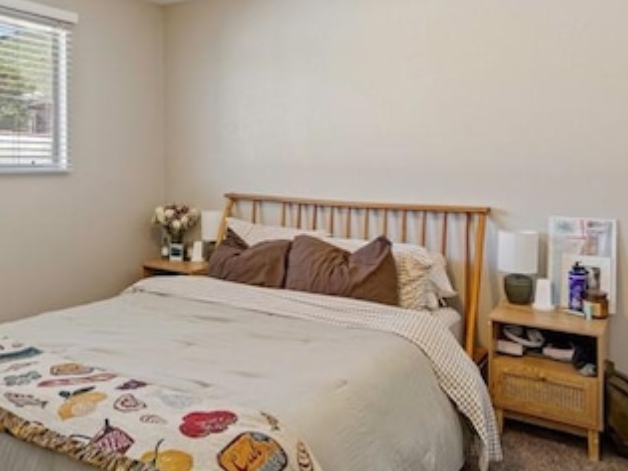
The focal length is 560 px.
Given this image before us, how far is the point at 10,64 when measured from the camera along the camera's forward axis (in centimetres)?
305

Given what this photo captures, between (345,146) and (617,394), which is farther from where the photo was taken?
(345,146)

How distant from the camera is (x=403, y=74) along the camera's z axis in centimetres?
324

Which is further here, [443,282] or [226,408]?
[443,282]

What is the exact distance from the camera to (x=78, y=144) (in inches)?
137

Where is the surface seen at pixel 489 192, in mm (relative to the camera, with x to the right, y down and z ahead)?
(911, -248, 3108)

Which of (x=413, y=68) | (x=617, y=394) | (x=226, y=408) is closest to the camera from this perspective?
(x=226, y=408)

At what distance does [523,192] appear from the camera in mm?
3031

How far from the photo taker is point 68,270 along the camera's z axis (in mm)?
3487

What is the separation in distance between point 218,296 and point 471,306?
1.32 metres

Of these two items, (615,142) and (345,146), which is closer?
(615,142)

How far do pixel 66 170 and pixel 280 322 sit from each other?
1.83m

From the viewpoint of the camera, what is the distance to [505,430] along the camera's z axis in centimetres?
295

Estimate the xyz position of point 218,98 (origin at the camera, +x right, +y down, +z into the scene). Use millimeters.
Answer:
(-697, -988, 3894)

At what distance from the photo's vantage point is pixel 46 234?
3331mm

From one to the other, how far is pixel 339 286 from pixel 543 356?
0.98 metres

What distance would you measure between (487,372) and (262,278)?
1.19 m

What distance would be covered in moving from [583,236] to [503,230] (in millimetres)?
362

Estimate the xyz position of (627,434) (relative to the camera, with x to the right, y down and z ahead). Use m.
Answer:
(1.29, 0.81, 2.67)

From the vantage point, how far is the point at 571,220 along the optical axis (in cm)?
293

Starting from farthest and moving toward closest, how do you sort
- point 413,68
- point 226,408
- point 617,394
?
point 413,68
point 617,394
point 226,408

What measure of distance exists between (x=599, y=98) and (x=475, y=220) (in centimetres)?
83

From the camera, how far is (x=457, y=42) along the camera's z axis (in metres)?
3.08
